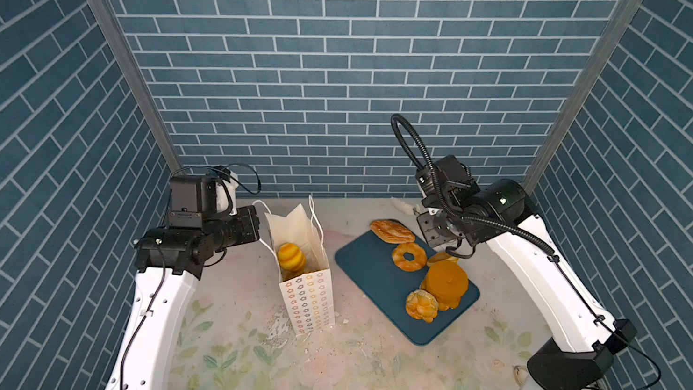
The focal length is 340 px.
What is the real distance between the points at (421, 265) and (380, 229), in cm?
17.0
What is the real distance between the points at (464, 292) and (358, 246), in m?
0.354
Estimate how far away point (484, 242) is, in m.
0.484
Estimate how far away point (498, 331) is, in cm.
93.4
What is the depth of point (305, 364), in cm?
87.2
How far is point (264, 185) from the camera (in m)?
1.243
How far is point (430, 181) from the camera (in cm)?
53.8
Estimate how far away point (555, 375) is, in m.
0.471
